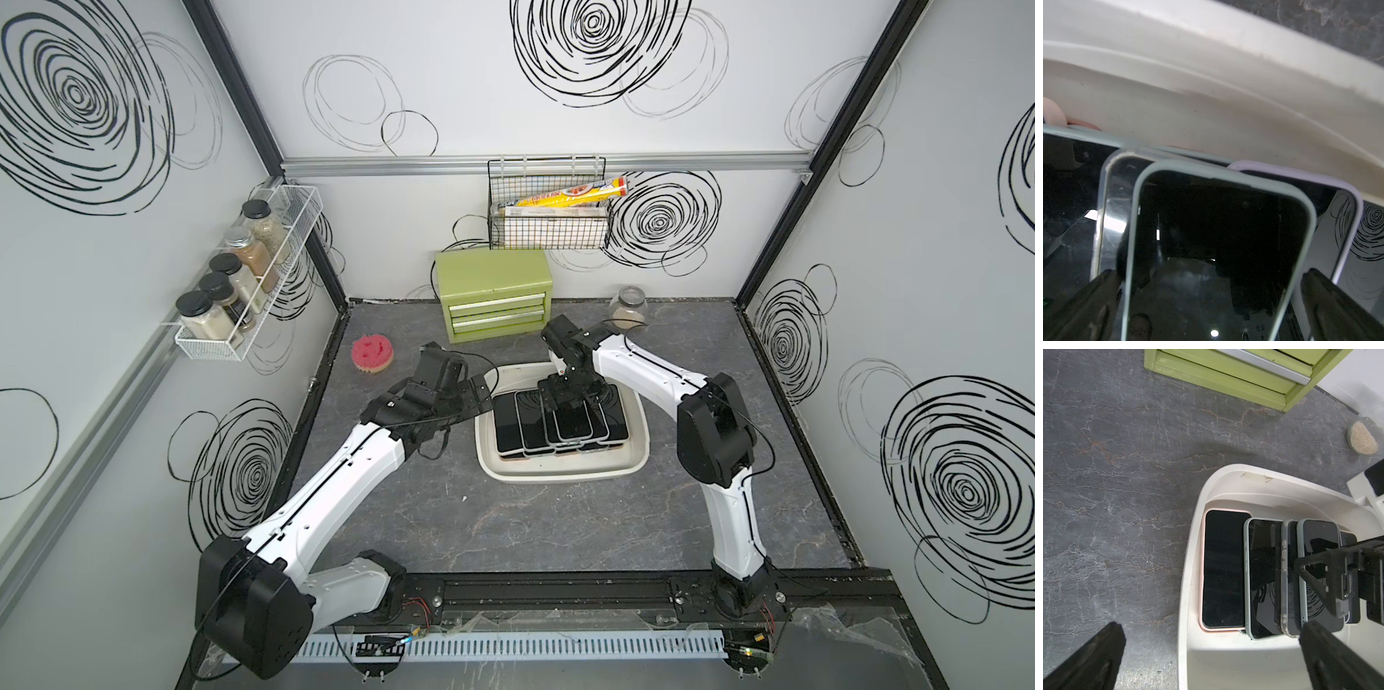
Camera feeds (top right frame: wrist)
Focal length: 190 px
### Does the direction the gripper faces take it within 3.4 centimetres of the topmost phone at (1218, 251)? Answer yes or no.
Yes.

